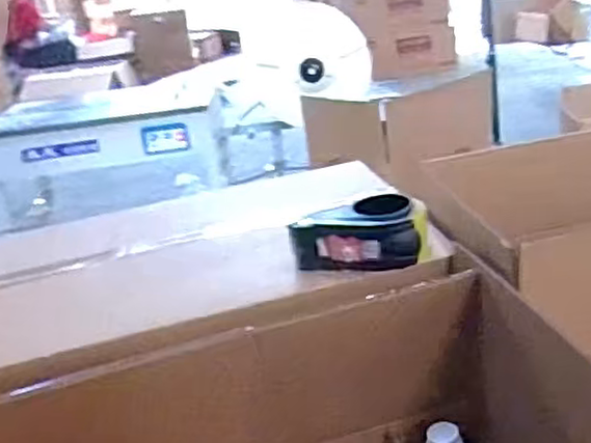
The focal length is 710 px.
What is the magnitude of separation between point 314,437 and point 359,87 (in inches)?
73.04

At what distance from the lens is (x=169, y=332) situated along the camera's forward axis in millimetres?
807

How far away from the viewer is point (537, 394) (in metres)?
0.656

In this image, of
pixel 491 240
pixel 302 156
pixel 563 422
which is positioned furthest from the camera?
pixel 302 156

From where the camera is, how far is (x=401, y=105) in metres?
2.395

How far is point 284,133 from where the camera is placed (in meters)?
2.767

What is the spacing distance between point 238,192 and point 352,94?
1.330m

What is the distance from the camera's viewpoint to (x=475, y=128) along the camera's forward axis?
2.538 m

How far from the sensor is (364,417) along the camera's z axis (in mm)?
850

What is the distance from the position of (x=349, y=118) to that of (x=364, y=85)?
0.129 meters

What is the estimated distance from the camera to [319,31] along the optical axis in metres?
2.712

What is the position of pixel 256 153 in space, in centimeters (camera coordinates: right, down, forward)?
(-14.7, -26.9, 281.8)

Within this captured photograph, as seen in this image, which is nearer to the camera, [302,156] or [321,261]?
[321,261]

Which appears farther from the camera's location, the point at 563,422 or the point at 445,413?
the point at 445,413

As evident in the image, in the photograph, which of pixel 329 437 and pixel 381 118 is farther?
pixel 381 118

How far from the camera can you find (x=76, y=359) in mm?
774

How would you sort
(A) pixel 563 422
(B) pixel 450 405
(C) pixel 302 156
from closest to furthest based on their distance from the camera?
(A) pixel 563 422, (B) pixel 450 405, (C) pixel 302 156

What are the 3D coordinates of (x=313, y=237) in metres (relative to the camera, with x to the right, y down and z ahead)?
(0.022, 0.018, 0.817)

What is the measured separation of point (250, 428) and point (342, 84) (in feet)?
6.128

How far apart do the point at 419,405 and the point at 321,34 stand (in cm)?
208.5

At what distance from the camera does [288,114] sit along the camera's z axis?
2711mm

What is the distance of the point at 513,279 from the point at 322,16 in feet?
7.167

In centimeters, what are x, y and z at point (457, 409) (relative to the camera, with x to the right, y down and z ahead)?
(19.0, 21.9, 81.1)
